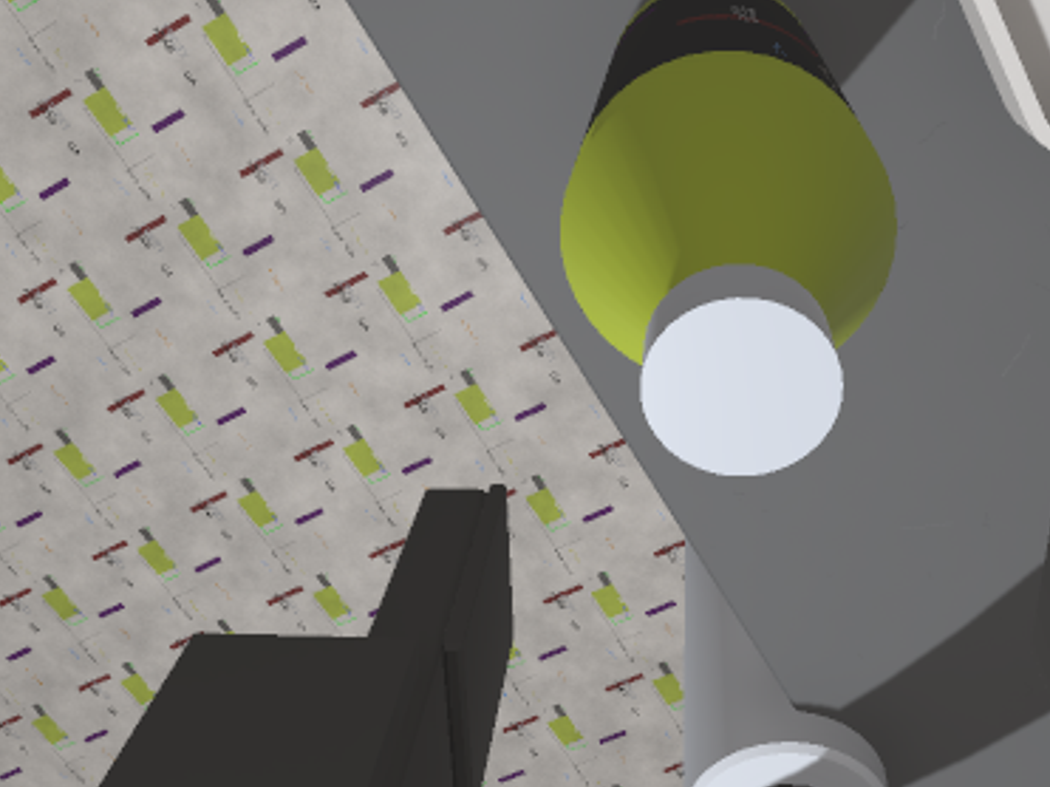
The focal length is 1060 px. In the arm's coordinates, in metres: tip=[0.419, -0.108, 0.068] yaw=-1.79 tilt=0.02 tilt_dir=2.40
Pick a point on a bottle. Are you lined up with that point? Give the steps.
Bottle: at (731, 205)
Spot straight below the gripper: (745, 318)
Error right in the image: about 0.000 m
Error up in the image: about 0.006 m
Image right, in the arm's axes = (cos(yaw), sin(yaw)) = (cos(-1.79), sin(-1.79)) = (-0.217, -0.976)
Image up, in the arm's axes = (-sin(yaw), cos(yaw)) = (0.976, -0.217)
Move = error right * image right + error up * image up = 0.000 * (-0.217, -0.976) + 0.006 * (0.976, -0.217) = (0.006, -0.001) m
Target = tip + move = (0.419, -0.108) + (0.006, -0.001) = (0.425, -0.109) m
Length of the move = sqrt(0.006^2 + (-0.001)^2) = 0.006 m
Lined up (within 0.02 m)? 0.006 < 0.02, so yes
